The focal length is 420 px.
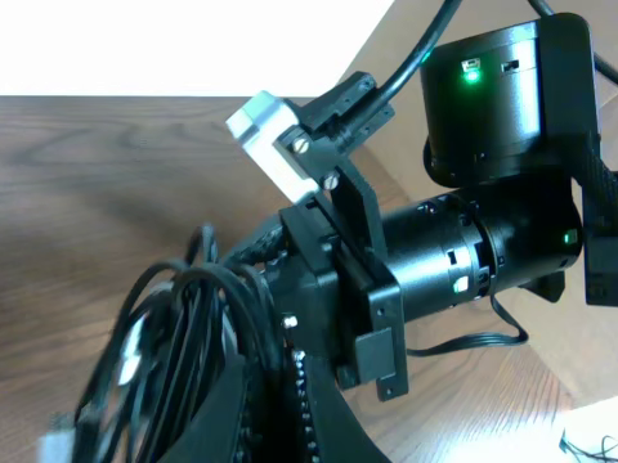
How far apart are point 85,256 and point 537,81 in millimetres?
422

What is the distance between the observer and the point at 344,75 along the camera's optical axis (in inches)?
37.63

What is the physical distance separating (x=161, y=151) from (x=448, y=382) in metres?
0.546

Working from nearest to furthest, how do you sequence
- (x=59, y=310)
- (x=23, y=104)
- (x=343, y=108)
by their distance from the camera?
(x=343, y=108) → (x=59, y=310) → (x=23, y=104)

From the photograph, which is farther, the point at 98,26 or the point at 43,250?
the point at 98,26

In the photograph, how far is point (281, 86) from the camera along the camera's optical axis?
84.9cm

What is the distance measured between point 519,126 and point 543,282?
0.279 feet

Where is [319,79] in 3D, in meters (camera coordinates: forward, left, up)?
(0.917, -0.022, 0.333)

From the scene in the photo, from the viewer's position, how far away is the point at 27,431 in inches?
12.35

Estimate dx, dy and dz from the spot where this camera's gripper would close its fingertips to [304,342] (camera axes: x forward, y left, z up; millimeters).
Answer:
(85, -6, -14)

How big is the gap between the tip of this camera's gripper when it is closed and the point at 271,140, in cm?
8.9

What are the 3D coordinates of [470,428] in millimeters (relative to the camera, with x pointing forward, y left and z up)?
(612, -229, -282)

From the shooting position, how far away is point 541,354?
0.841m

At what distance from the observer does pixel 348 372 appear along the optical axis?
0.182 metres

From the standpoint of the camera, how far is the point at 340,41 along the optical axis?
0.851 m

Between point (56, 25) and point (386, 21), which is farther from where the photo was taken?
point (386, 21)

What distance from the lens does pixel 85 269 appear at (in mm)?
418

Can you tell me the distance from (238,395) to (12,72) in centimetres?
56.8

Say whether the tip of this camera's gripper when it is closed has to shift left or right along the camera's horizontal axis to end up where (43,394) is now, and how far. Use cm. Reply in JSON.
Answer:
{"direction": "left", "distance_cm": 21.6}

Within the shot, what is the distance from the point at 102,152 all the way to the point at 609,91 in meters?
0.755

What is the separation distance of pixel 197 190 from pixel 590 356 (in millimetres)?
753

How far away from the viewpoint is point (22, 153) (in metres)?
0.452

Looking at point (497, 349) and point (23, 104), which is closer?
point (23, 104)

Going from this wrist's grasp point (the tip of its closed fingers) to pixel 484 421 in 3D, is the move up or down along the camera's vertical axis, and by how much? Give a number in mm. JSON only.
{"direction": "down", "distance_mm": 248}

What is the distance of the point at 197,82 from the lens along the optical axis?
2.249 ft

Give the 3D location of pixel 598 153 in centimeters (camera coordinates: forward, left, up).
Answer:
(18.3, -12.0, 3.3)

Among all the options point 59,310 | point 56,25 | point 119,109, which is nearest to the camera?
point 59,310
